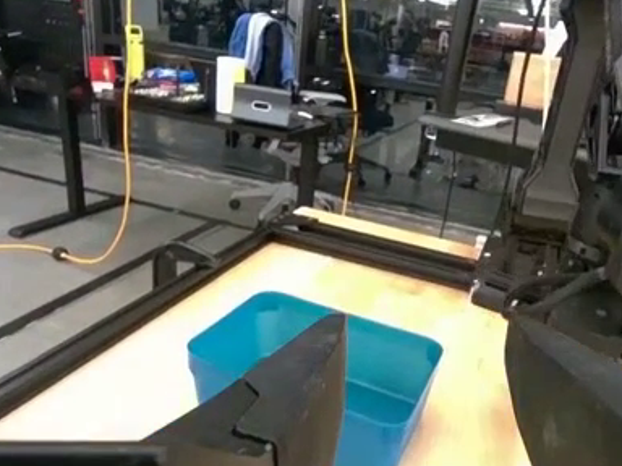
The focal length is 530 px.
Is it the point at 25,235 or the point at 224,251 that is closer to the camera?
the point at 224,251

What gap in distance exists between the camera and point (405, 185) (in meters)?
3.832

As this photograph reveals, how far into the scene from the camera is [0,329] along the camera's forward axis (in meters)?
2.128

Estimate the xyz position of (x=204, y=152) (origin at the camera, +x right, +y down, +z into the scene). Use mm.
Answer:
(-850, -654, 4470)

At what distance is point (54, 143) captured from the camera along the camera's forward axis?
15.910 feet

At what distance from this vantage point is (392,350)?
1.550 ft

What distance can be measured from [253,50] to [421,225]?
4.676ft

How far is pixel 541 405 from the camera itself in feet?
0.268

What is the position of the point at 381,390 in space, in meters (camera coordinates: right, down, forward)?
(0.067, 0.148, 0.481)

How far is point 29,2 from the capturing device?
8.241ft

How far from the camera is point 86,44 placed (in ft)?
8.416

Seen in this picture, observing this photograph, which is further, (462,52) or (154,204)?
(154,204)

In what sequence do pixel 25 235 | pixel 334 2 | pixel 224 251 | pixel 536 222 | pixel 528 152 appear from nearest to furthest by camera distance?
pixel 536 222 < pixel 224 251 < pixel 528 152 < pixel 25 235 < pixel 334 2

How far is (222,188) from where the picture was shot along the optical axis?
4173 millimetres

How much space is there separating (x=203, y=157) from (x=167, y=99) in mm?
2040

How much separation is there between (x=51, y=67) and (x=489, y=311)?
2.538m

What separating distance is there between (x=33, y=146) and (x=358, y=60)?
2831 millimetres

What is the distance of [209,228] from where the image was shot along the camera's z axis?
336.3cm

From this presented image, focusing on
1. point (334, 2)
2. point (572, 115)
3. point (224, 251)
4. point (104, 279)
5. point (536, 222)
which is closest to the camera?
point (572, 115)

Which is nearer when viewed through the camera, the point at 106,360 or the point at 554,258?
the point at 106,360

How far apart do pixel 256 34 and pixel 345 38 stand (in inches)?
30.29

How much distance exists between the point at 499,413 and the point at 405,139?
338.6 centimetres

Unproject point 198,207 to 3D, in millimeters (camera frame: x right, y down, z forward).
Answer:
(-745, -166, 3681)
